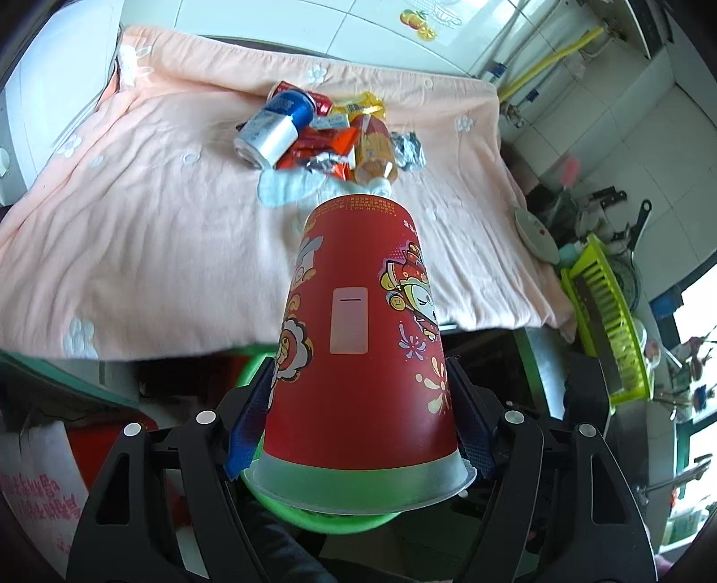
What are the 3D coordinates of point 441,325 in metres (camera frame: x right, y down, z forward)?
(0.102, 0.046, 0.341)

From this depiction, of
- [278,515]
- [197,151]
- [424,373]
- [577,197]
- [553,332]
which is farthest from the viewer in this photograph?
[577,197]

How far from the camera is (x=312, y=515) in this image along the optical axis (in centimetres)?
22.3

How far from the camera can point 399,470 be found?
6.8cm

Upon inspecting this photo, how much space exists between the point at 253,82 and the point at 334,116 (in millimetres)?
187

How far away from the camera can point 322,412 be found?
0.254ft

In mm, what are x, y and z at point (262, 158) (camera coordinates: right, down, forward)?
(-119, -158, 293)

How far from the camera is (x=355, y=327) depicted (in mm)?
92

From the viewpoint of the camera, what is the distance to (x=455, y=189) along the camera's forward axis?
55.4cm

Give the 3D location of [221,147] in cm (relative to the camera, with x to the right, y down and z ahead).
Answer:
(-19.7, -20.1, 31.8)

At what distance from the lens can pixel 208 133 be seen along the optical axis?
1.047 feet

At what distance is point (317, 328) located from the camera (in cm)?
9.4

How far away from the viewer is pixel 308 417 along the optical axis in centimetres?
7.8

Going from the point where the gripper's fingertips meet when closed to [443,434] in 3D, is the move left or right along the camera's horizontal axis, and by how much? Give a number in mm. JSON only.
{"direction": "right", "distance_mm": 28}

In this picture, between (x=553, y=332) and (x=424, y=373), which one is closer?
(x=424, y=373)

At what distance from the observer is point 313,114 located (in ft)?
1.026

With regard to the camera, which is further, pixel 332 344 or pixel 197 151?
pixel 197 151

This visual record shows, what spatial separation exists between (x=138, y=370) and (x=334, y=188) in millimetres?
776

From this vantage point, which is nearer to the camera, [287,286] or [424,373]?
[424,373]

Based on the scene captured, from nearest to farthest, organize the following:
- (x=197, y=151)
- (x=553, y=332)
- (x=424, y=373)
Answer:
(x=424, y=373), (x=197, y=151), (x=553, y=332)

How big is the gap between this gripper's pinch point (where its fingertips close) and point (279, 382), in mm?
48

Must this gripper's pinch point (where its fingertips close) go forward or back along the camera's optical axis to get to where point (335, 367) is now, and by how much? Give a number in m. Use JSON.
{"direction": "back", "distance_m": 0.046}

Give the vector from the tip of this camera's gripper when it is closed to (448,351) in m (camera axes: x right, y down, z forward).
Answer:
(0.222, 0.120, 0.533)

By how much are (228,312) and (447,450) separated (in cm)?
20.3

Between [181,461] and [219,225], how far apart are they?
10.34 inches

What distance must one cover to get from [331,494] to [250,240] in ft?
0.856

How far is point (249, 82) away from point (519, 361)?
2.507 ft
